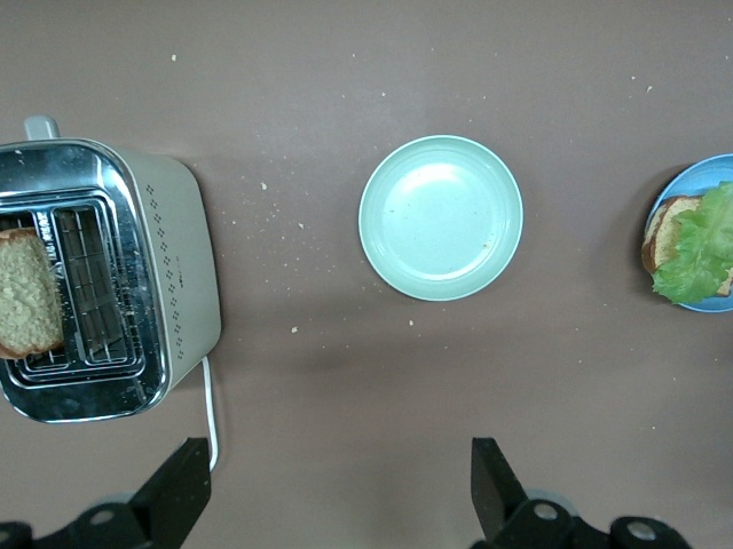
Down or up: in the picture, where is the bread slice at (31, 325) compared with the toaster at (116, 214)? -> down
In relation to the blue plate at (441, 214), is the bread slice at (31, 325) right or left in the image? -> left
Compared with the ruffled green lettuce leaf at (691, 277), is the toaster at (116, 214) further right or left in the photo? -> left
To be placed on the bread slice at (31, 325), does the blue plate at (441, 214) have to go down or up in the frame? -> down
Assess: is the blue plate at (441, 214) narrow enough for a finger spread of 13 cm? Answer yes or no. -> no
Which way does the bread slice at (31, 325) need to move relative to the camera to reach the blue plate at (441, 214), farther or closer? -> farther
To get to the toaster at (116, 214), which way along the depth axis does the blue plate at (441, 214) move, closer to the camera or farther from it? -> closer
